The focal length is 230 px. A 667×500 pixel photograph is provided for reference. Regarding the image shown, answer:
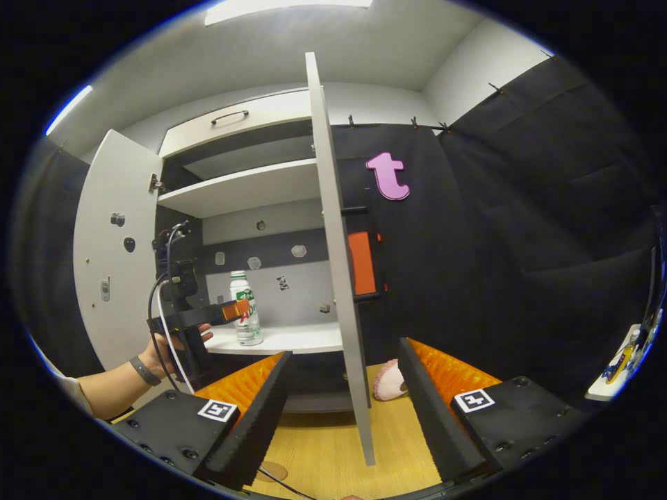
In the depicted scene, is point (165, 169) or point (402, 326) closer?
point (165, 169)

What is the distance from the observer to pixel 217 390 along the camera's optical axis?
0.081 m

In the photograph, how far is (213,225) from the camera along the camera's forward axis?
77.0 centimetres

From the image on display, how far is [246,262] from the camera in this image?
0.774 metres

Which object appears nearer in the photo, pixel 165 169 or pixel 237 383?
pixel 237 383

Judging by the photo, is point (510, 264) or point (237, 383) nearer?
point (237, 383)

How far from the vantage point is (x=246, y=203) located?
0.675 meters

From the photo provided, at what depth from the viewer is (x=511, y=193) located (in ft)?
2.297

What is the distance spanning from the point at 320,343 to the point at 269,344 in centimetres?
13.0

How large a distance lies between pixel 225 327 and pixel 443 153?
1.380 m

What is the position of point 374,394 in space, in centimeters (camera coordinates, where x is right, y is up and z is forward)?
(14.7, -58.9, 63.7)

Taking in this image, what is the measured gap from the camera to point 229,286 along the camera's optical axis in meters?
0.754

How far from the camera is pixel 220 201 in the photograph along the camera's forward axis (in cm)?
60.4

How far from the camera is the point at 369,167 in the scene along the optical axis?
0.993 meters

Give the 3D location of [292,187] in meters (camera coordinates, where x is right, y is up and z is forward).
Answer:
(-0.116, 0.203, 0.606)

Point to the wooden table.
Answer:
(328, 459)

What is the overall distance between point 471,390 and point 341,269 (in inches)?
6.00

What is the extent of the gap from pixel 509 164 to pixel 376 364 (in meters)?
1.195
